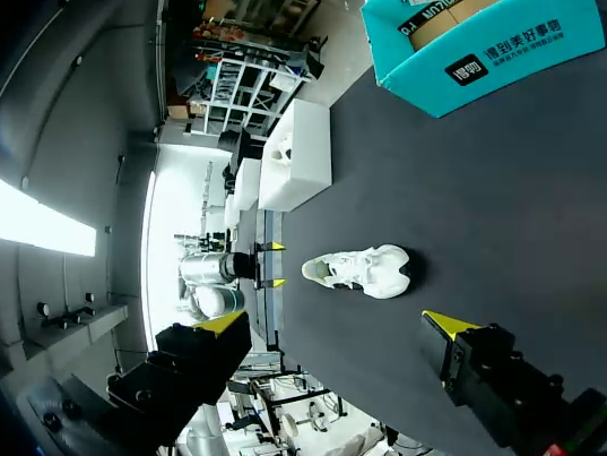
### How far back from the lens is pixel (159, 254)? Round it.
approximately 4.16 metres

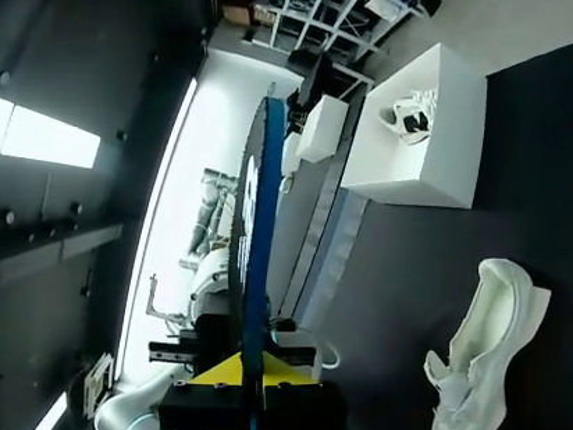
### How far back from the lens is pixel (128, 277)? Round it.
approximately 4.49 metres

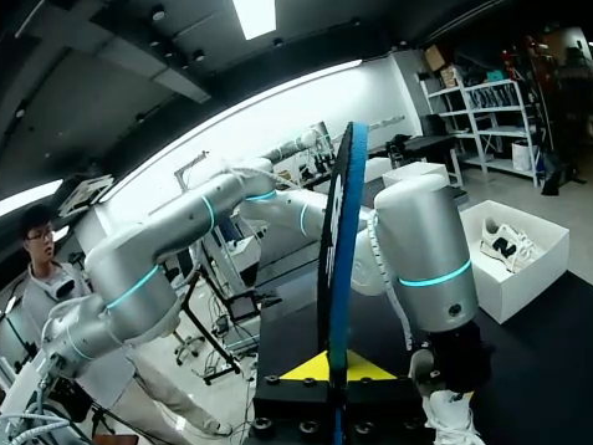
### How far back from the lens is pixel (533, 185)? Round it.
approximately 2.29 metres

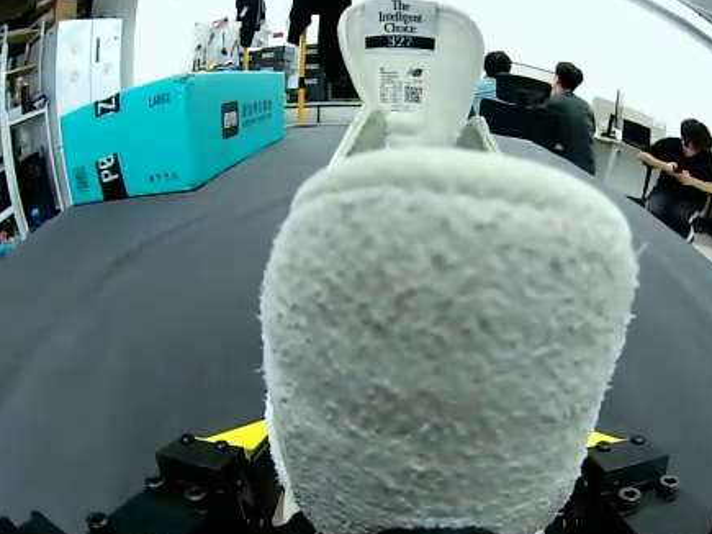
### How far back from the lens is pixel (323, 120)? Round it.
approximately 3.08 metres

